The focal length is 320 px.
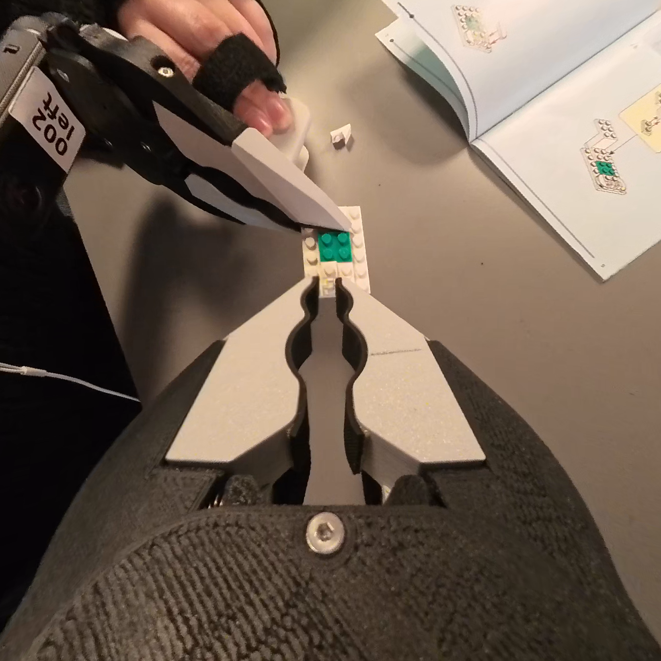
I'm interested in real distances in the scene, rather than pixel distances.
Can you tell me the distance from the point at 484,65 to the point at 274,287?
0.655ft

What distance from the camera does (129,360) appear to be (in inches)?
8.92

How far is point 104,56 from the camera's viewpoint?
125 mm

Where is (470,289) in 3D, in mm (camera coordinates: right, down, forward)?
(93, -28, 213)

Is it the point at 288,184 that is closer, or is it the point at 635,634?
the point at 635,634

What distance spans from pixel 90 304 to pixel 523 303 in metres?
0.300

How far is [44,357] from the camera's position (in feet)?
0.633

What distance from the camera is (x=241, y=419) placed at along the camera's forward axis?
7.4 cm

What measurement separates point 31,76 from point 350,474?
26.3cm

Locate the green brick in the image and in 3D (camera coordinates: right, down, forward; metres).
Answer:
(334, 248), at (0.002, -0.041, 0.158)

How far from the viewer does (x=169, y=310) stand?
0.229m

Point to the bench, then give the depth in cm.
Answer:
(485, 340), 20.8 cm

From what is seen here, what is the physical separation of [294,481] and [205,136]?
194 millimetres

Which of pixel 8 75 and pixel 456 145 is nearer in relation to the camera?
pixel 8 75

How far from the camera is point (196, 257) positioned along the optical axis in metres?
0.232

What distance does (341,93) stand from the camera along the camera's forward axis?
9.39 inches

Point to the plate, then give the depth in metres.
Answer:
(360,261), 0.161 metres

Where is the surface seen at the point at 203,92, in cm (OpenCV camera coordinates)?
(-5.7, -10.7, 13.7)

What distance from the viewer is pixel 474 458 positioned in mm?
67

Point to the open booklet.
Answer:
[569, 98]

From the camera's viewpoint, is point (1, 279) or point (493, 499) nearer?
point (493, 499)
